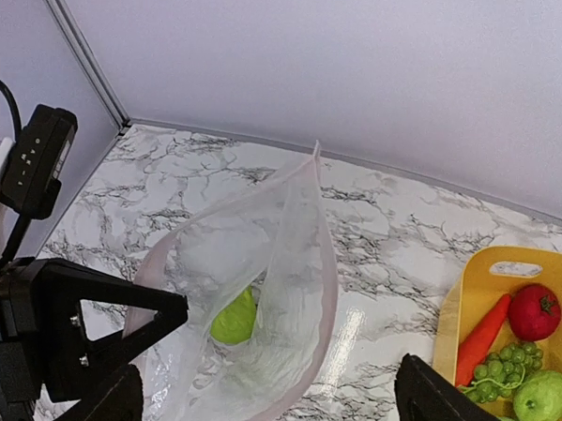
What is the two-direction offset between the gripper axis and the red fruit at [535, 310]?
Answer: 34.1 cm right, then 14.4 cm down.
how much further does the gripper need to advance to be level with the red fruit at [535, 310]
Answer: 15.2 cm.
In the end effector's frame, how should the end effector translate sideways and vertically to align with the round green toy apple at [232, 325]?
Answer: 3.7 cm left, then 19.0 cm down.
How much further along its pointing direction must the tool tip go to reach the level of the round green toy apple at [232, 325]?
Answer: 22.0 cm.
